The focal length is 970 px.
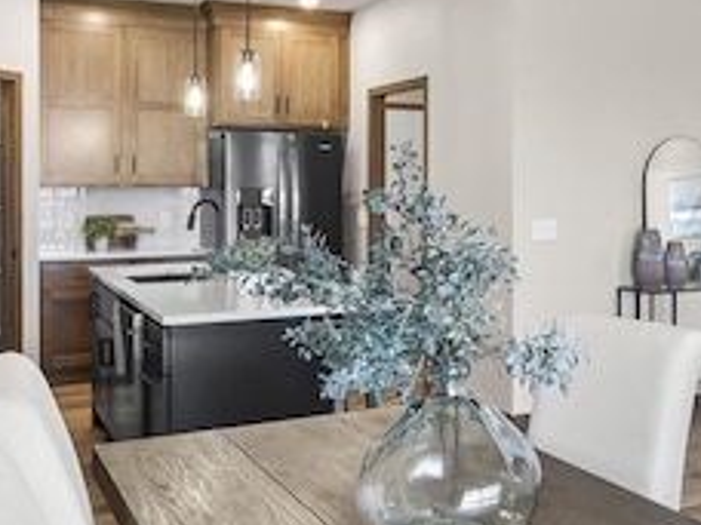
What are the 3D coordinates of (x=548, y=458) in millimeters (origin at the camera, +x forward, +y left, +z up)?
(2006, -422, -412)

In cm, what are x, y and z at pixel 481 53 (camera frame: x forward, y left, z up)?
(524, -73, 116)

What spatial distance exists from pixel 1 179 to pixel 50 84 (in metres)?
1.13

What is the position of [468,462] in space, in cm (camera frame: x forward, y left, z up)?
(151, -19, -31)

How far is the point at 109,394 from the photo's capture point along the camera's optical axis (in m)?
5.05

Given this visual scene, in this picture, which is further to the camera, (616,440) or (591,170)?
(591,170)

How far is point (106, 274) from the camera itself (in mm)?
5367

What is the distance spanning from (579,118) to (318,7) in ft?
7.73

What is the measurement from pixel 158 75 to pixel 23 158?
1.32m

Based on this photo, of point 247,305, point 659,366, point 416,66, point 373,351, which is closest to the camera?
point 373,351

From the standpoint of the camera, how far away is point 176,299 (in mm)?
4344

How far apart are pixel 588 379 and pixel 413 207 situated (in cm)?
92

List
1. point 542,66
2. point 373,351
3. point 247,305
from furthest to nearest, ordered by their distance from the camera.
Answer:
point 542,66, point 247,305, point 373,351

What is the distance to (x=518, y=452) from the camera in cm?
152

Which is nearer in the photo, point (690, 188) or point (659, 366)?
point (659, 366)

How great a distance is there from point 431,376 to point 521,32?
380 centimetres

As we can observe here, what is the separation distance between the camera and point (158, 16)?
22.3 feet

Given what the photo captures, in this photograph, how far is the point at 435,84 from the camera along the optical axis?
18.8ft

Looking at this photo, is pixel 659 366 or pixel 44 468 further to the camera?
pixel 659 366

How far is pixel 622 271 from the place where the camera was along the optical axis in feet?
17.6

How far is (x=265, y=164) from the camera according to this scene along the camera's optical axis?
6.45 m

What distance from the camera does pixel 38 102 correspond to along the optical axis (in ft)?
21.0

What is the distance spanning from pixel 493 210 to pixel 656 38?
4.68 ft
